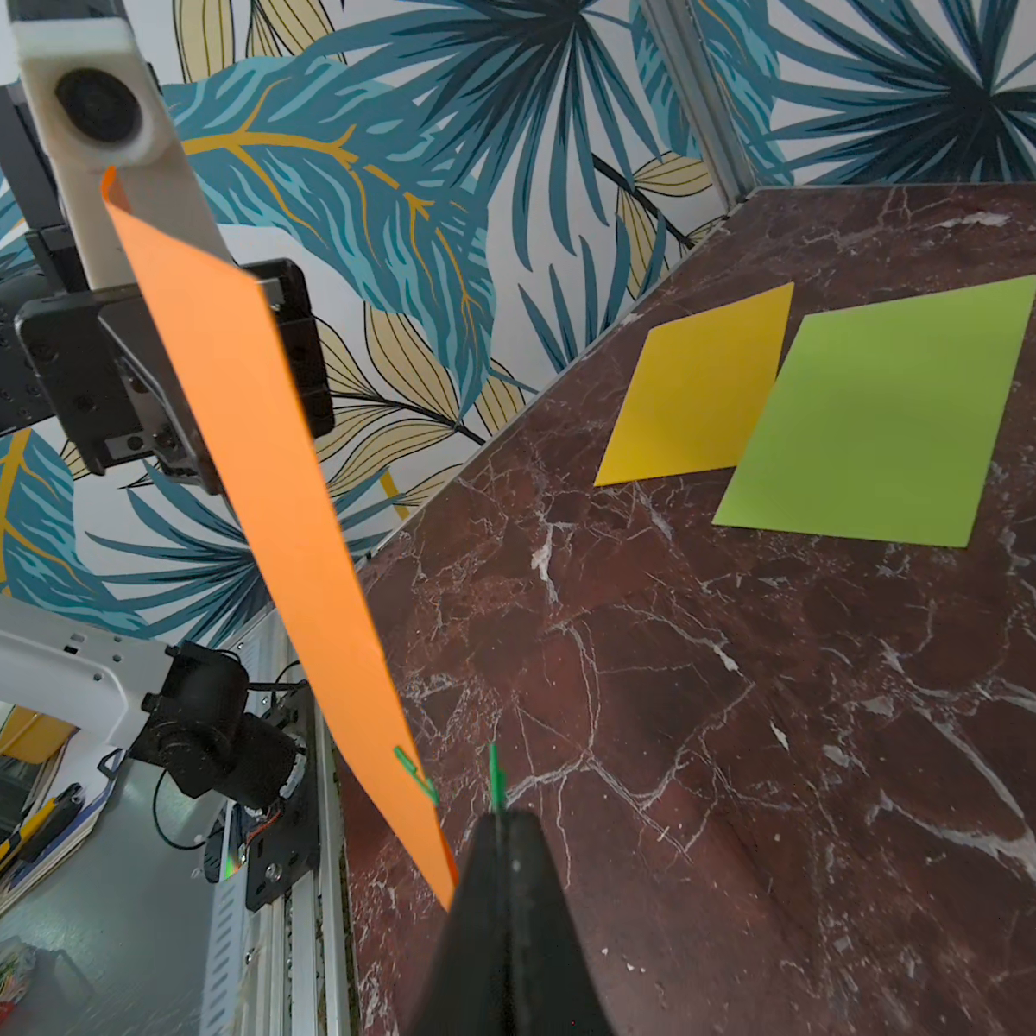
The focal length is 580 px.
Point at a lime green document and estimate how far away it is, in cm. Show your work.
Position in the image: (870, 447)
Opposite edges: (780, 373), (997, 432)
Apparent size = √((997 − 780)² + (432 − 373)²) = 225 px
True size ≈ 15.5 cm
Depth = focal length × true size ÷ apparent size = 580 × 15.5 ÷ 225 = 40.0 cm
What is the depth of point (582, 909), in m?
0.318
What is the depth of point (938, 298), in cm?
42.5
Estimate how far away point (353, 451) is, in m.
0.758
